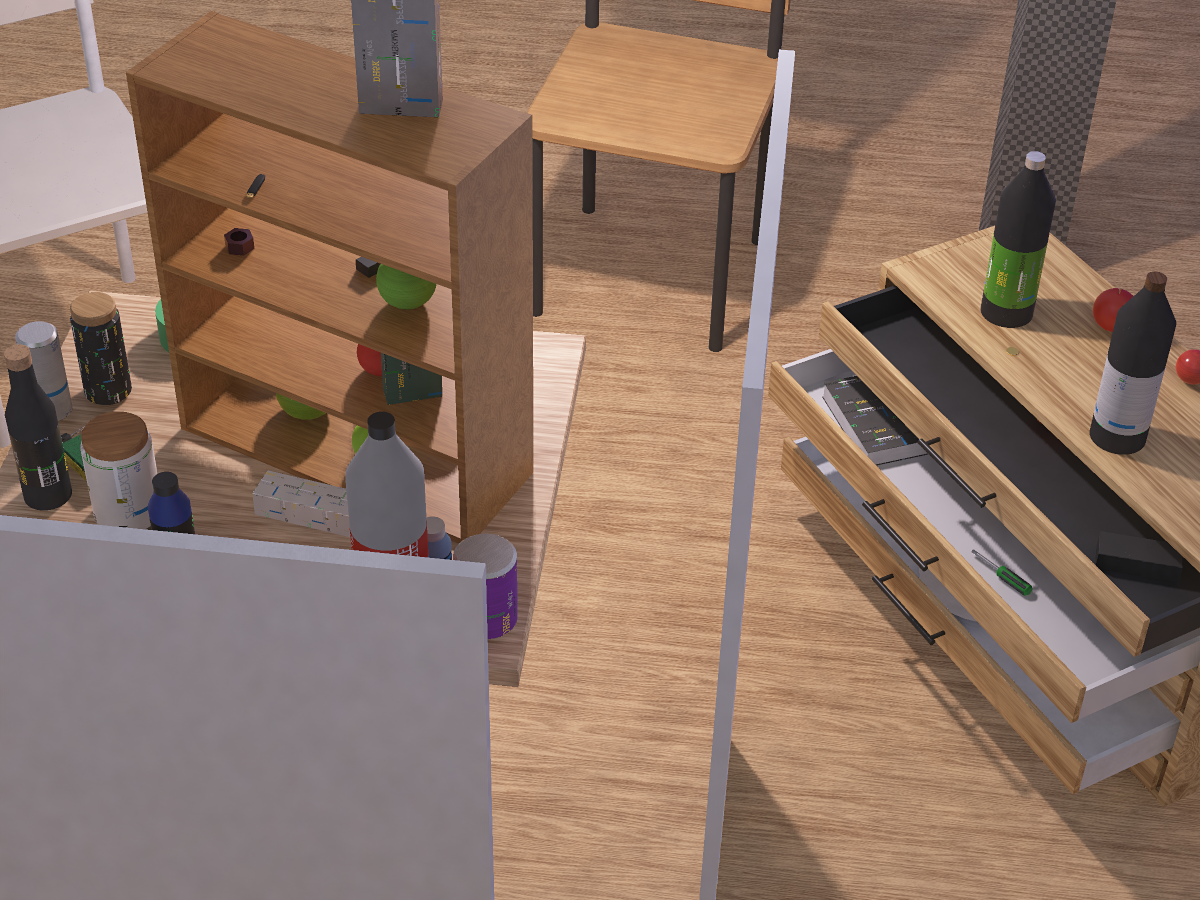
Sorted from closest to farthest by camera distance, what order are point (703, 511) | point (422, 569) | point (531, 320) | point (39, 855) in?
point (422, 569), point (39, 855), point (531, 320), point (703, 511)

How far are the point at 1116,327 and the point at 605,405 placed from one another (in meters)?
1.217

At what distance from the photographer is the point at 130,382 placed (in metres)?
2.757

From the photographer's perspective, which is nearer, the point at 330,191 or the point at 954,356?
the point at 330,191

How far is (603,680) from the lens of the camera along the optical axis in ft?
11.540

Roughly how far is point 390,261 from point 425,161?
5.57 inches

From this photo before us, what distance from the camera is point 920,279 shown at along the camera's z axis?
3551 millimetres

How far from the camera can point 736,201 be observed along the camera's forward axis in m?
4.571

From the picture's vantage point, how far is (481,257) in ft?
7.598

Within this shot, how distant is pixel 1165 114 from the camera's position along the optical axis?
486.6cm

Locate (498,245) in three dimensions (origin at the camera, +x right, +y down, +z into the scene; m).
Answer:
(-0.115, -0.231, 2.344)

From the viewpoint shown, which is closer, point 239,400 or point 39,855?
point 39,855

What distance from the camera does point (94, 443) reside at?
2.487 metres

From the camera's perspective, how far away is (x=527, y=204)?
2375 mm

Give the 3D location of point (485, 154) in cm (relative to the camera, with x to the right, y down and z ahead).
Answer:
(-12.4, -32.0, 224.6)

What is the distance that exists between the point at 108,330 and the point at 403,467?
1.936 ft

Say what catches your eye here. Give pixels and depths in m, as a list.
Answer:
- jar (100, 348): 2.678 m

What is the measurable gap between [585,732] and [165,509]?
1163 millimetres
